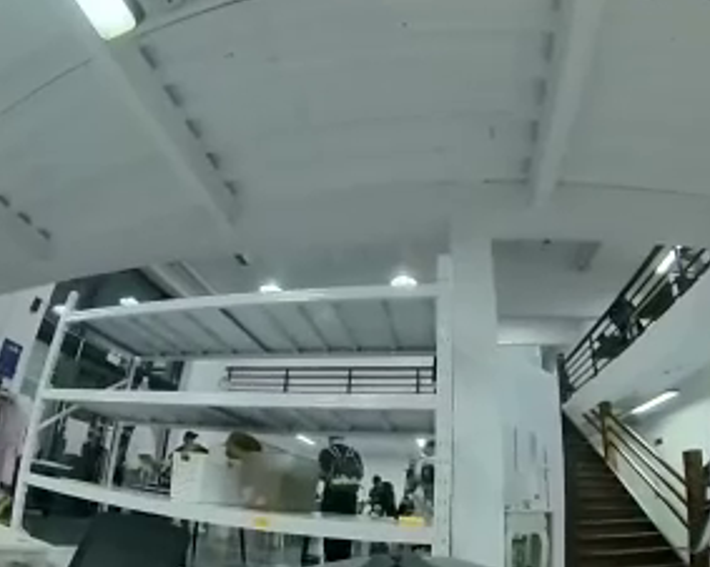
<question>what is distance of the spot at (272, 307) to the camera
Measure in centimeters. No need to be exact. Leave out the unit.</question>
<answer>158</answer>
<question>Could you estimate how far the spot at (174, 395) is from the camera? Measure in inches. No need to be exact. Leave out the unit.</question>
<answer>54</answer>
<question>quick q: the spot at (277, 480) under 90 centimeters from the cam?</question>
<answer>no</answer>
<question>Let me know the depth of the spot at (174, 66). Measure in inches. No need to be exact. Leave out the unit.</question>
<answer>69</answer>
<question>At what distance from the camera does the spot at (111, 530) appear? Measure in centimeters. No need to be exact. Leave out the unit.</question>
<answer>96</answer>
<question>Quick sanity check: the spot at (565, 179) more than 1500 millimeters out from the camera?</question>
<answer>yes</answer>
